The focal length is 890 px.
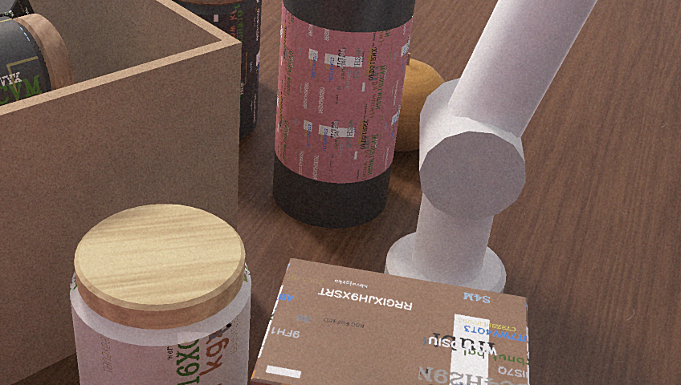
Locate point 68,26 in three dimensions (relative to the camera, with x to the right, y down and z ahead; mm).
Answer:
(-194, -119, 638)

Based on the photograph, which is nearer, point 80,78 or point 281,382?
point 281,382

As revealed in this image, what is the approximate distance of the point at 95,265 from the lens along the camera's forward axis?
409mm

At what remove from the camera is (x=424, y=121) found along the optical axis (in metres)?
0.526

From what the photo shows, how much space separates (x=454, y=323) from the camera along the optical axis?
33.1 cm

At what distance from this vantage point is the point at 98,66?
0.625m

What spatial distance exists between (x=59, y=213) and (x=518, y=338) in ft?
0.850

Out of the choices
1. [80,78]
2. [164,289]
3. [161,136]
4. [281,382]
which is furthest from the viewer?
[80,78]

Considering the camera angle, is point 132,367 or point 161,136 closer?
point 132,367

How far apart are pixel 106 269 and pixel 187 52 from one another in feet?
0.452

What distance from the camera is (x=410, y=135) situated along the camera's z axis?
707 millimetres

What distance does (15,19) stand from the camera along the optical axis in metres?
0.520

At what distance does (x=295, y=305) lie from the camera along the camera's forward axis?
332mm

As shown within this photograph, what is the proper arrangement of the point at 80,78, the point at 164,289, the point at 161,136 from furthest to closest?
1. the point at 80,78
2. the point at 161,136
3. the point at 164,289

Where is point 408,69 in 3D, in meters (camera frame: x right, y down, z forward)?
(0.054, -0.098, 0.708)

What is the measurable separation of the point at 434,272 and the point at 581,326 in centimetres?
11.2

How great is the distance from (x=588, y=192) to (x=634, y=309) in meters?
0.139

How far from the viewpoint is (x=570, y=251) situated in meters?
0.651

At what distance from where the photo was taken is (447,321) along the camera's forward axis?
0.332 metres

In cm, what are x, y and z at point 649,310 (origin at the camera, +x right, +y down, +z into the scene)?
(20.9, 8.0, 60.4)

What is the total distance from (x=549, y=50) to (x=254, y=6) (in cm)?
28.1

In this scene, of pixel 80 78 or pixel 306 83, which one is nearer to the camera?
pixel 306 83

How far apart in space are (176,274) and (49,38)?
0.185 metres
